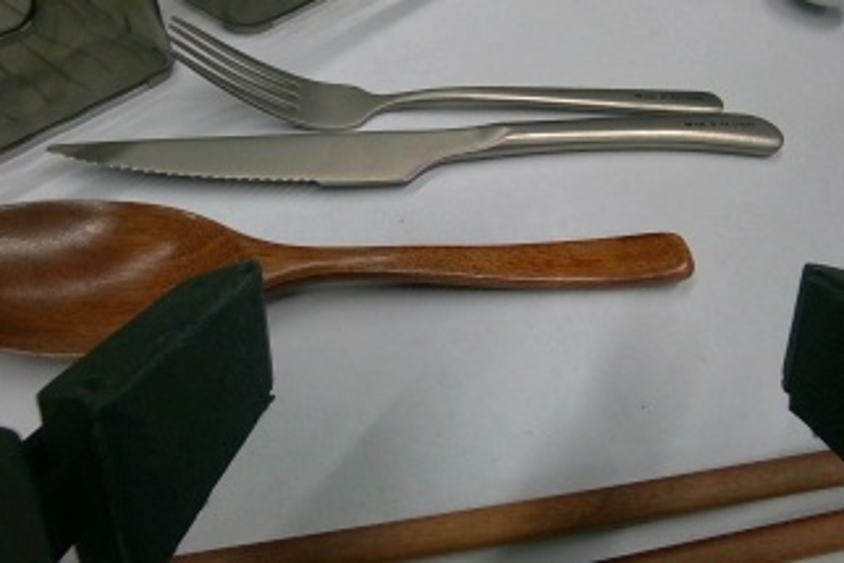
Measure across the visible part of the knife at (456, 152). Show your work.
Actual span ≈ 21.2 cm
Edges: (122, 169), (782, 137)
Span in the image = √((782 - 122)² + (169 - 137)²) = 661 px
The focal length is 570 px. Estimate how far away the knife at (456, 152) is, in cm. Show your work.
Depth = focal length × actual span / span in the image = 570 × 21.2 / 661 = 18.3 cm
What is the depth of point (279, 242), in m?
0.151
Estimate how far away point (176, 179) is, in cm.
15.9
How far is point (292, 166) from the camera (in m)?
0.163
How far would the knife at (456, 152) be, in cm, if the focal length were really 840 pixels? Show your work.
Depth = focal length × actual span / span in the image = 840 × 21.2 / 661 = 26.9 cm
